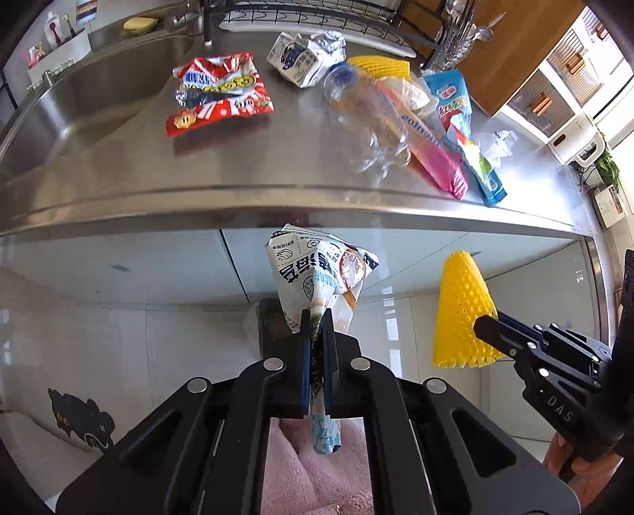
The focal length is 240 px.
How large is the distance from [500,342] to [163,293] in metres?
0.77

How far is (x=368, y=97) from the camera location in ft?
0.78

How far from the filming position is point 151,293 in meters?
0.61

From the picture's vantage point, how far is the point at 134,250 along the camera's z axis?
0.28m

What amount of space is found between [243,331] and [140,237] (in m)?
0.72

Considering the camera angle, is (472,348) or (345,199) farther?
(345,199)

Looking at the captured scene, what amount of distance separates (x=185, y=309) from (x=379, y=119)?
0.94m

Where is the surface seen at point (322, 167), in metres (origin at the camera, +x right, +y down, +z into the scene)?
(0.004, -0.079, 0.212)

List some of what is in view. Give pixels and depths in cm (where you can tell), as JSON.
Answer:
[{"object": "steel counter", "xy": [237, 174], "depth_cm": 19.2}, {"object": "milk carton", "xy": [297, 59], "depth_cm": 22.7}, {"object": "white printed snack bag", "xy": [321, 269], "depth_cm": 12.0}, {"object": "pink wrapper", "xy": [431, 158], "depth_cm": 23.5}, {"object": "clear plastic bottle", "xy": [365, 118]}, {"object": "sink", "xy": [91, 99]}]

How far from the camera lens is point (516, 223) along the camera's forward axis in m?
0.27

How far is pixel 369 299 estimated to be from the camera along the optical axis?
1.03m

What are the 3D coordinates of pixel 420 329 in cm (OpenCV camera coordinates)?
(49.7, 36.0, 106.4)

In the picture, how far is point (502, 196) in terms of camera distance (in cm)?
25.2

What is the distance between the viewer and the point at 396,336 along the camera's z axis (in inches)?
40.44

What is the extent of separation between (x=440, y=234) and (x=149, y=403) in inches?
45.76

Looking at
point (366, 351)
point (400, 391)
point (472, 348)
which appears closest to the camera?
point (400, 391)

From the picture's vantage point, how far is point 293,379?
74 millimetres

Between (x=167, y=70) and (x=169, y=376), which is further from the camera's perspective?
(x=169, y=376)
